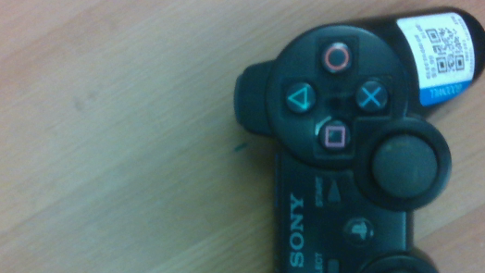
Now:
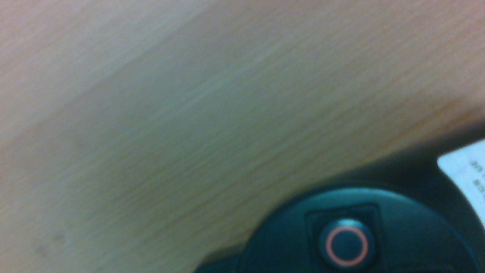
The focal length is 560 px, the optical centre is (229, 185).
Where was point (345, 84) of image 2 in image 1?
out of view
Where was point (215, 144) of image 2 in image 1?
[206, 34]
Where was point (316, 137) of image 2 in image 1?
[275, 33]
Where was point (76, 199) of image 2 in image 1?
[106, 68]
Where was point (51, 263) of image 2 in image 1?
[84, 115]
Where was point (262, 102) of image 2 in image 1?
[239, 5]
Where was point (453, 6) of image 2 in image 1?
out of view
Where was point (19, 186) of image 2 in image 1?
[68, 55]
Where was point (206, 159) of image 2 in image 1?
[199, 44]
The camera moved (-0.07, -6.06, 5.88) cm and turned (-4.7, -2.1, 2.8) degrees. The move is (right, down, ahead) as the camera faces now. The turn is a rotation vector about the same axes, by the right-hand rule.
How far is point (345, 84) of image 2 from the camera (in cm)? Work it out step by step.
Same point in image 1: out of view, so can't triangulate
Depth by eye ≈ 13.6 cm
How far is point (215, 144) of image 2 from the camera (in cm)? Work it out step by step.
Same point in image 1: (206, 34)
Lens distortion: small
Corrected for the turn = (206, 34) rotated by (4.7, 2.1, -2.8) degrees = (218, -15)
Disparity in y = -15 - 144 = -159 px
Pixels from centre = -15 - 185 = -200 px
Depth = (focal length · move down - pixels from centre · move ahead) / disparity = (560 · (-6.06) - (-200) · 5.88) / (-159) = (-3393.6 - (-1176)) / (-159) = -2217.6 / (-159) = 13.9 cm
